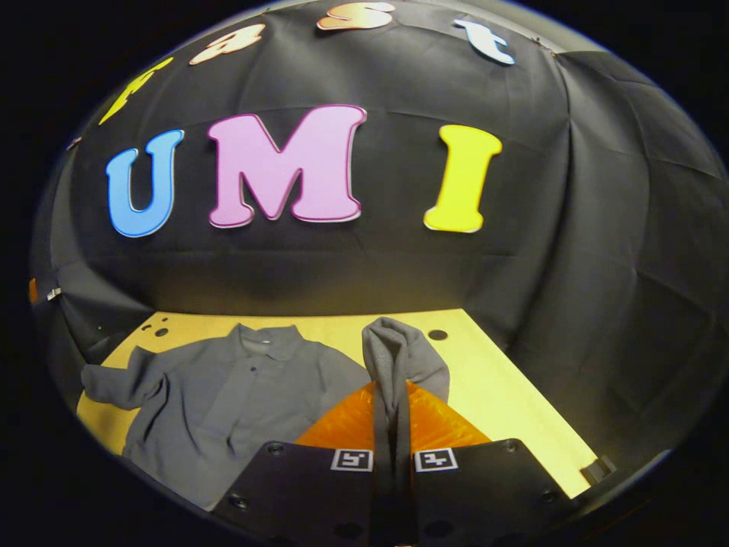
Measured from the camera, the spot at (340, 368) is 18.1 inches away.
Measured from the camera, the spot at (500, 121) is 16.7 inches away.
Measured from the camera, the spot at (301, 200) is 19.1 inches away.
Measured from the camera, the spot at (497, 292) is 26.1 inches away.
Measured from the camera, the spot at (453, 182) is 19.7 inches away.
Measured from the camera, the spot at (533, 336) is 23.9 inches away.
